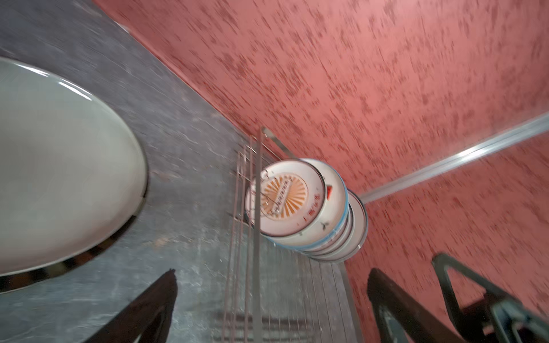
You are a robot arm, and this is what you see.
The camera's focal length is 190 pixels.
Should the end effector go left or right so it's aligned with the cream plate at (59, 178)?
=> Should be left.
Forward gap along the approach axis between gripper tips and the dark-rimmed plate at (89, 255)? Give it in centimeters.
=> 7.7 cm in the pointing direction.
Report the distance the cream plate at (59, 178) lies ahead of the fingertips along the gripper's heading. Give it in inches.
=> Roughly 4.6 in ahead of the tips.
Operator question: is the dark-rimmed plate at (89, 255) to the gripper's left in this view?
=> Yes
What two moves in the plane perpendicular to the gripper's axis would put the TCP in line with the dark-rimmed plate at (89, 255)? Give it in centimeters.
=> Shift 18.1 cm to the left and 6.9 cm down.
